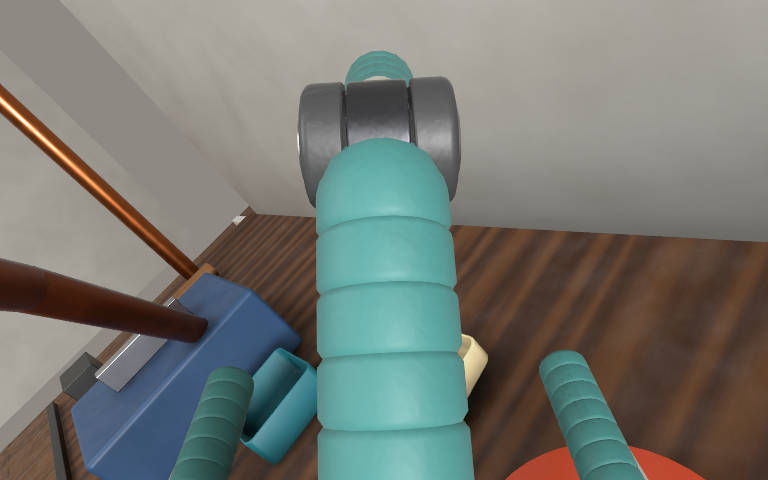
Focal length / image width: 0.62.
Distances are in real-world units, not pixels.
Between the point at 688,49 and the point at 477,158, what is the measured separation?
527 millimetres

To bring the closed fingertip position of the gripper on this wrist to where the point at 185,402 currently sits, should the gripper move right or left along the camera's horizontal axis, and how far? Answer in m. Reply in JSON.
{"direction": "left", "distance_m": 0.274}

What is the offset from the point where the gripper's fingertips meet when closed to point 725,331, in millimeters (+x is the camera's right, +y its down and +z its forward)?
(289, 62, 280)

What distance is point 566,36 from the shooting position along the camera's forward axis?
806 mm

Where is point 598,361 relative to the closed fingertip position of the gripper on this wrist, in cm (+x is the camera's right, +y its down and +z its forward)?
(20.1, 9.9, 32.6)

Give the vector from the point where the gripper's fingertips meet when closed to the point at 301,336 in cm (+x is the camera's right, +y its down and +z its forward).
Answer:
(-13.6, 14.1, 65.4)

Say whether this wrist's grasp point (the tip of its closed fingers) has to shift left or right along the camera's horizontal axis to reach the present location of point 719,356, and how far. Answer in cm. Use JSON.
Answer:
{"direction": "right", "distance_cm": 27.5}

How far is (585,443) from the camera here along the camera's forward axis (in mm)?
119

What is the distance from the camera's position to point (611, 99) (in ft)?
2.76

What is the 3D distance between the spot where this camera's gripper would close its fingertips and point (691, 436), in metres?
0.36

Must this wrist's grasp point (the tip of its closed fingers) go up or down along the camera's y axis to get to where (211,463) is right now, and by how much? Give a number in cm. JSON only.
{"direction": "down", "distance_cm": 4.0}

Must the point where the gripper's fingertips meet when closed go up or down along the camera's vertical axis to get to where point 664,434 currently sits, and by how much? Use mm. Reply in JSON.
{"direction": "down", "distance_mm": 138}

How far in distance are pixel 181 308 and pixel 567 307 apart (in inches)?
22.02

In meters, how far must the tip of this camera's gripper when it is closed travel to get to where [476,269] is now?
0.54

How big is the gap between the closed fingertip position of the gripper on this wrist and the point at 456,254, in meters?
0.59

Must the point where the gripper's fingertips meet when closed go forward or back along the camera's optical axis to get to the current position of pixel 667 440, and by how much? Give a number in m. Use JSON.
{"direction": "forward", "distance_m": 0.244}

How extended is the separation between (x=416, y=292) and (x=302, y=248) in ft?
3.33

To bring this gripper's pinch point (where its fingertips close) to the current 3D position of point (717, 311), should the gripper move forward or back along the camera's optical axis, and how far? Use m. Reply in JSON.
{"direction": "forward", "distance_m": 0.296}

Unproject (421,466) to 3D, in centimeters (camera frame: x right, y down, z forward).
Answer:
(0.3, 1.8, 3.7)

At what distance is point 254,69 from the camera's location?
4.982 ft
